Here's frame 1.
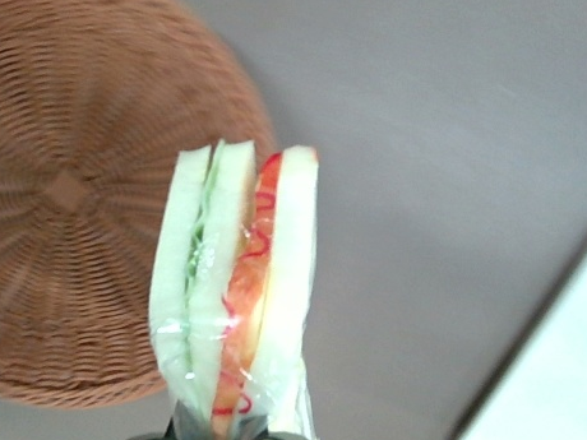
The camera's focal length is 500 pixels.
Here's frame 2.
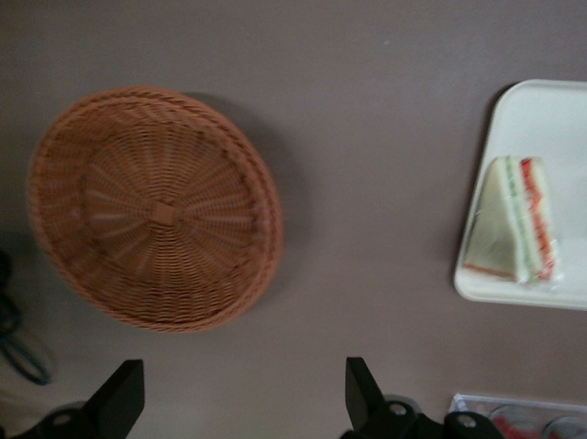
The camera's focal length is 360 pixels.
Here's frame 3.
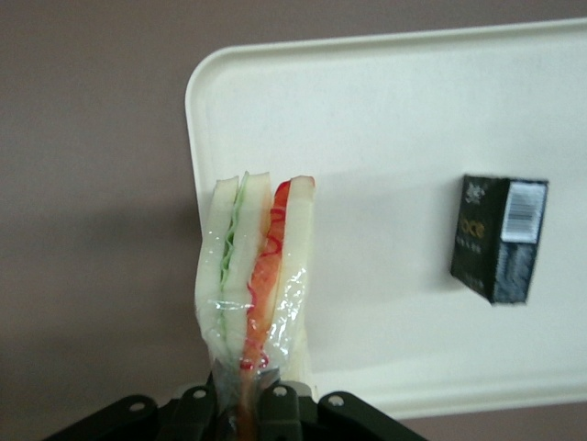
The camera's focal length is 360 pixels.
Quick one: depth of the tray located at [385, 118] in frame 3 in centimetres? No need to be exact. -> That's 24 centimetres.
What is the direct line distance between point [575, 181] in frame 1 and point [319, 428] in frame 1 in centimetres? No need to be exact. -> Somewhere around 29 centimetres.
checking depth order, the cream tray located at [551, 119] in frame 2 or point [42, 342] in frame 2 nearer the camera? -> The cream tray located at [551, 119] in frame 2 is nearer.
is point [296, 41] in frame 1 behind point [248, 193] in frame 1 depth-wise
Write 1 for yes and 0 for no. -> 1
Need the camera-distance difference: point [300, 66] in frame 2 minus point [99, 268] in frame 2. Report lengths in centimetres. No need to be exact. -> -7 centimetres, approximately.
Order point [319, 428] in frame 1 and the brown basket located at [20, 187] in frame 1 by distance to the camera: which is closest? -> Looks like the brown basket located at [20, 187] in frame 1.
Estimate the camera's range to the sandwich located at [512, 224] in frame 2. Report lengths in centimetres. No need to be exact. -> I'd estimate 37 centimetres.
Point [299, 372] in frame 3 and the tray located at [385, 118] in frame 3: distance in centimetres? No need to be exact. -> The distance is about 18 centimetres.
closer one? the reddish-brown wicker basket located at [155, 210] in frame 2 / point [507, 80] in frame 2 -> Point [507, 80] in frame 2 is nearer the lens.
